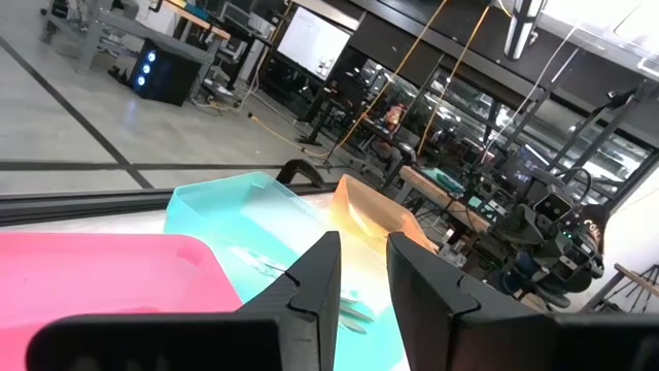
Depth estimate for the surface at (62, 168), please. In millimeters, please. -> I'd say 1670 millimeters.
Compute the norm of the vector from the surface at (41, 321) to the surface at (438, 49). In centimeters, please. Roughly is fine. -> It's about 527 centimeters.
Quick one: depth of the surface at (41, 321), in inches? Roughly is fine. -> The camera is 9 inches from the surface at (41, 321).
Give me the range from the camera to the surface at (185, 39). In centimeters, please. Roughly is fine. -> 348 centimeters from the camera.
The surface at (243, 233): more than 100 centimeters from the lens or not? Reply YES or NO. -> NO
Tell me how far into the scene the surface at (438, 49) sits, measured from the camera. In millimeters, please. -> It's roughly 4757 millimeters from the lens.
